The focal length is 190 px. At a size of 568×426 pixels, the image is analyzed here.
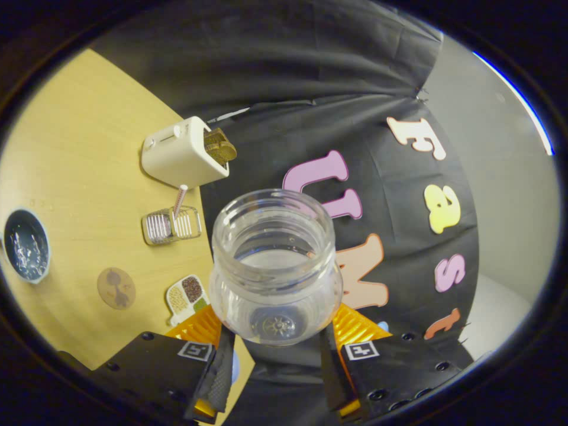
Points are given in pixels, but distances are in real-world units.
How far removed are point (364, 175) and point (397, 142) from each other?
30.7 centimetres

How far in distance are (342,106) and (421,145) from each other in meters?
0.476

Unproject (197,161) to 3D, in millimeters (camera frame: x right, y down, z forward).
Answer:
(-195, -137, 398)

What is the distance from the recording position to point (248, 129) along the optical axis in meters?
0.889

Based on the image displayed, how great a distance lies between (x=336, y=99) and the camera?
34.33 inches

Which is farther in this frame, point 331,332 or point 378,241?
point 378,241

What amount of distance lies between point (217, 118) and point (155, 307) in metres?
1.023

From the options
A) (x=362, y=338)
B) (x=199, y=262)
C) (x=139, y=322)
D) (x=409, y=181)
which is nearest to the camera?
(x=362, y=338)

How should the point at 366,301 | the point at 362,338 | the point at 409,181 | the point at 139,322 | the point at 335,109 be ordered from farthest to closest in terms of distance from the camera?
the point at 335,109, the point at 409,181, the point at 366,301, the point at 139,322, the point at 362,338

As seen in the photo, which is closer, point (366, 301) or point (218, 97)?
point (366, 301)

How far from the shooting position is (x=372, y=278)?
666mm

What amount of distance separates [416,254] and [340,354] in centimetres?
81.0

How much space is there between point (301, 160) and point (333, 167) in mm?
142

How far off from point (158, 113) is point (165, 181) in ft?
0.961

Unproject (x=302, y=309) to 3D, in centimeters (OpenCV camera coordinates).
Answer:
(1.0, 5.6, 8.6)

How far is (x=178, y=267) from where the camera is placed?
1.363 feet

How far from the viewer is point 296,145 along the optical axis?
0.838 m

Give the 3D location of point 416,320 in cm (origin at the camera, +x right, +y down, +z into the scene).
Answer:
(61.1, 55.3, 59.6)

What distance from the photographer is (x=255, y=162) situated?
0.841 meters

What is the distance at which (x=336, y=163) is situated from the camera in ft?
2.597

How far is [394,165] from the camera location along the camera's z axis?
75.8 cm

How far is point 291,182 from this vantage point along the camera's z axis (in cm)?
79.8
